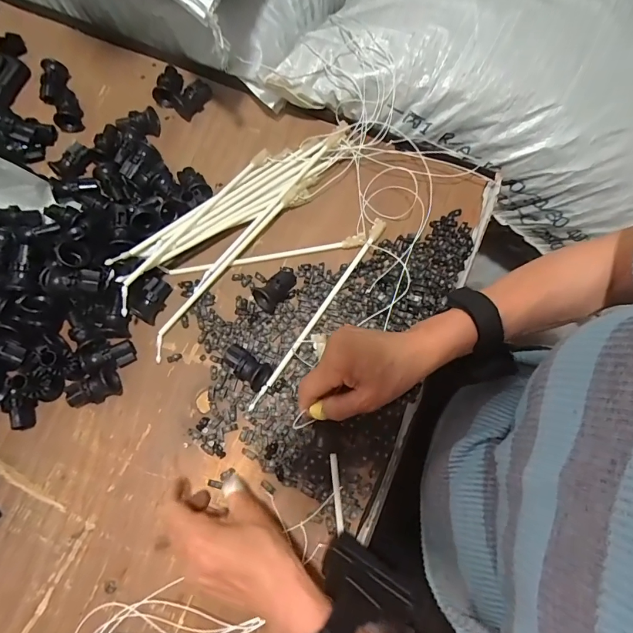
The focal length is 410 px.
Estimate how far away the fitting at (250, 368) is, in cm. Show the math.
Edge pixels: (227, 349), (266, 382)
Actual size ≈ 5.1 cm
Size in pixels = √((266 - 227)² + (382 - 349)²) = 51 px
Depth = focal length × actual size / size in pixels = 410 × 5.1 / 51 = 41.0 cm
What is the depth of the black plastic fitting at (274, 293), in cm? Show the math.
Edge pixels: (257, 304), (296, 277)
Actual size ≈ 5.1 cm
Size in pixels = √((296 - 257)² + (304 - 277)²) = 47 px
Depth = focal length × actual size / size in pixels = 410 × 5.1 / 47 = 44.5 cm
